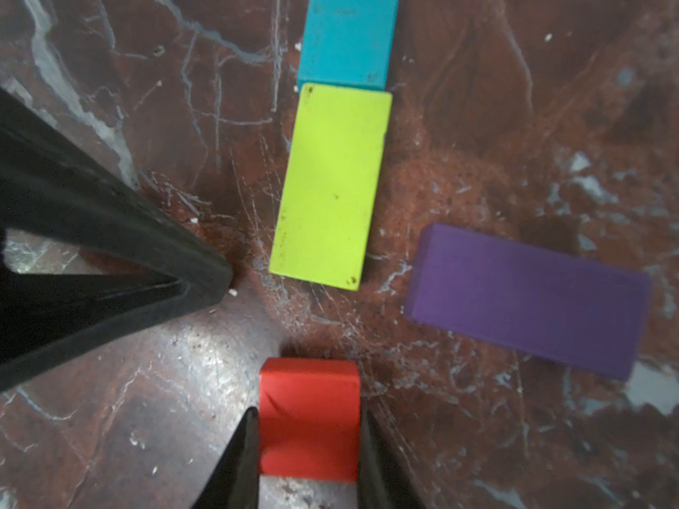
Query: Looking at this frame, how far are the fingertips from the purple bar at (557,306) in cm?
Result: ~8.2 centimeters.
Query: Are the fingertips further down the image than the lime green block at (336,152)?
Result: Yes.
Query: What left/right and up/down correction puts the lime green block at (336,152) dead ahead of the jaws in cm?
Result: 0.9 centimeters to the right, then 7.4 centimeters up.
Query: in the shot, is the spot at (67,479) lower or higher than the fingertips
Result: Lower.
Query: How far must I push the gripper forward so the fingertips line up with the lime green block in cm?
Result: ~3.3 centimeters.
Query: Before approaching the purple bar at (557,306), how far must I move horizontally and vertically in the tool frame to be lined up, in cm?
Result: 7.2 centimeters to the right, then 3.9 centimeters up.
